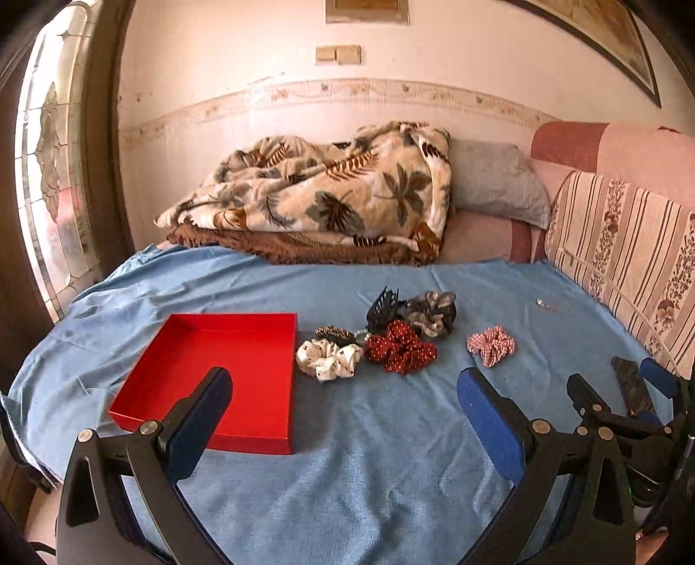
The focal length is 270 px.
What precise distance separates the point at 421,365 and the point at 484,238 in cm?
52.7

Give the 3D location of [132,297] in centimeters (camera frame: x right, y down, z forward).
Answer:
(-55.7, 1.6, 53.4)

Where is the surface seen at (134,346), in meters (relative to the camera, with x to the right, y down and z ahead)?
(-0.398, 0.104, 0.379)

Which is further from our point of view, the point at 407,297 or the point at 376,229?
the point at 376,229

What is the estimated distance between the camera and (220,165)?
87.6cm

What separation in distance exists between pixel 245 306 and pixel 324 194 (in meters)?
0.337

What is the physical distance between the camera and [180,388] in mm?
310

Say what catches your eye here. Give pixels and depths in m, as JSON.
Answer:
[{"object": "small shiny earring", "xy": [538, 301], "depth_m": 0.497}, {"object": "empty red tray", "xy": [243, 348], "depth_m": 0.398}, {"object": "brown clip", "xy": [335, 335], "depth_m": 0.383}, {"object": "red checked scrunchie", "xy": [491, 346], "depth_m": 0.359}, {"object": "dark red dotted scrunchie", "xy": [400, 350], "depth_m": 0.367}, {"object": "leaf-print blanket", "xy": [313, 196], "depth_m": 0.650}]

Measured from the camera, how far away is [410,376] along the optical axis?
358mm

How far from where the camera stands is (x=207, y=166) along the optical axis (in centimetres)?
93.4

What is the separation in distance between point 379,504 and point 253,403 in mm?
197

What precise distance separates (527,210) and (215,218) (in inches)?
36.60

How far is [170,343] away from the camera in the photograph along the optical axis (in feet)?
1.252

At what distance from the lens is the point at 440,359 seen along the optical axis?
1.255 ft

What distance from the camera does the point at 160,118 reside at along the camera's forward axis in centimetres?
81.9

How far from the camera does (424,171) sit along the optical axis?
62.7 cm

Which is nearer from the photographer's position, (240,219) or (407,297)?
(407,297)
